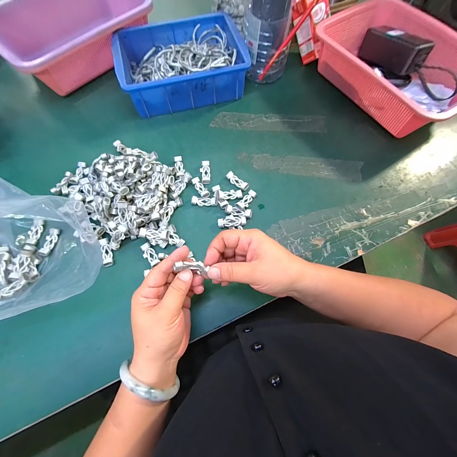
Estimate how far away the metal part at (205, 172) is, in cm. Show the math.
Edges: (204, 160), (205, 184)
Physical size ≈ 4.3 cm
Apparent size = sqrt((205 - 204)^2 + (184 - 160)^2) = 24 px
Focal length ≈ 210 px
Depth = focal length * physical size / apparent size = 210 * 4.3 / 24 = 37.6 cm
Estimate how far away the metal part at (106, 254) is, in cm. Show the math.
Edges: (103, 237), (109, 266)
Physical size ≈ 4.5 cm
Apparent size = sqrt((109 - 103)^2 + (266 - 237)^2) = 30 px
Depth = focal length * physical size / apparent size = 210 * 4.5 / 30 = 31.5 cm
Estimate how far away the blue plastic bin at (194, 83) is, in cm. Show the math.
Edges: (117, 76), (249, 52)
Physical size ≈ 27.8 cm
Apparent size = sqrt((249 - 117)^2 + (76 - 52)^2) = 134 px
Depth = focal length * physical size / apparent size = 210 * 27.8 / 134 = 43.6 cm
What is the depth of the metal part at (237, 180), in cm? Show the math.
Edges: (226, 174), (247, 189)
Physical size ≈ 4.6 cm
Apparent size = sqrt((247 - 226)^2 + (189 - 174)^2) = 26 px
Depth = focal length * physical size / apparent size = 210 * 4.6 / 26 = 37.2 cm
